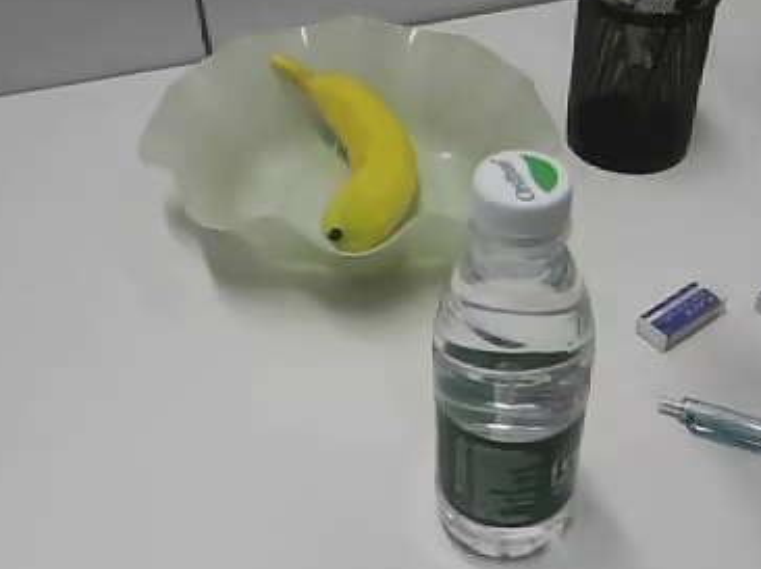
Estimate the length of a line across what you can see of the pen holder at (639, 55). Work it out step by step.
Real size: about 7.2 cm
Edge pixels: (574, 56), (700, 66)
Size in pixels = sqrt((700 - 574)^2 + (66 - 56)^2) = 126 px
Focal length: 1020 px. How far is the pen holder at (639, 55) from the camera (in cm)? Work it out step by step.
Depth = focal length * real size / size in pixels = 1020 * 7.2 / 126 = 58.3 cm
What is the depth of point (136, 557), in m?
0.42
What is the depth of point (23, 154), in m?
0.60
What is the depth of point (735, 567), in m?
0.42
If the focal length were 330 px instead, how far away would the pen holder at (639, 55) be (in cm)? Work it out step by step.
Depth = focal length * real size / size in pixels = 330 * 7.2 / 126 = 18.9 cm
